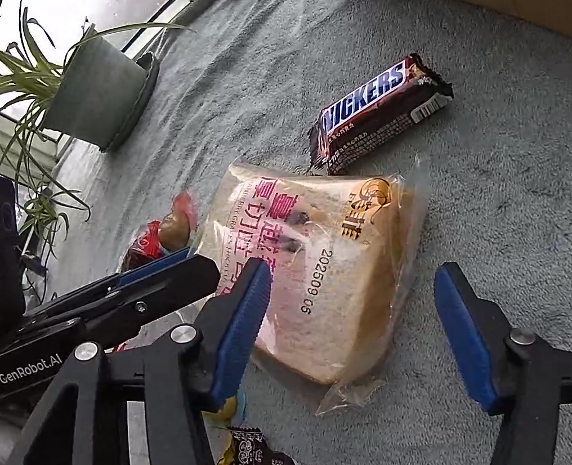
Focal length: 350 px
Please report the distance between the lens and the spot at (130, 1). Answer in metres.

Around 0.408 metres

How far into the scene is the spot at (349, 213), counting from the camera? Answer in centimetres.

Around 11.7 centimetres

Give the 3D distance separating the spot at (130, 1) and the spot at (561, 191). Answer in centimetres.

Around 57.3 centimetres

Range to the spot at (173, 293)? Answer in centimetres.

Around 14.0 centimetres

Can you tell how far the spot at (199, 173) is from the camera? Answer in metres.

Around 0.254 metres

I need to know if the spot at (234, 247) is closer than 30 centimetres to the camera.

Yes

